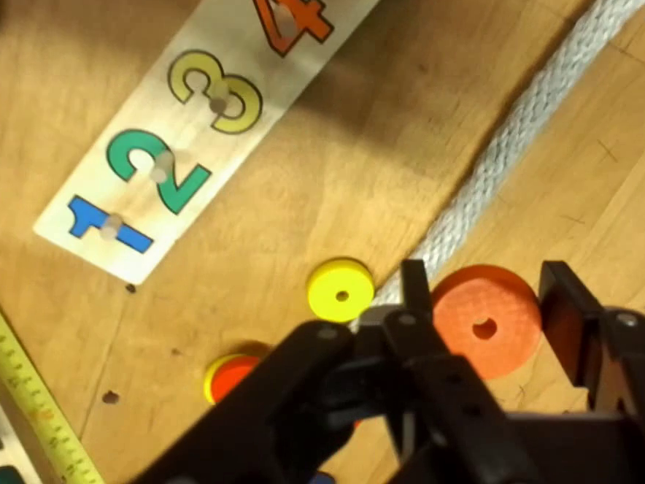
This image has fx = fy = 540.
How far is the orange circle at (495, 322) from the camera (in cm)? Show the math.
Physical size ≈ 3.6 cm
Edges: (448, 275), (529, 357)
Apparent size = √((529 - 448)² + (357 - 275)²) = 115 px
Depth = focal length × physical size / apparent size = 540 × 3.6 / 115 = 16.9 cm
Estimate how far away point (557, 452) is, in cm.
8.8
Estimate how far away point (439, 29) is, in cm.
24.9
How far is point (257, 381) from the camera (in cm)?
10.2
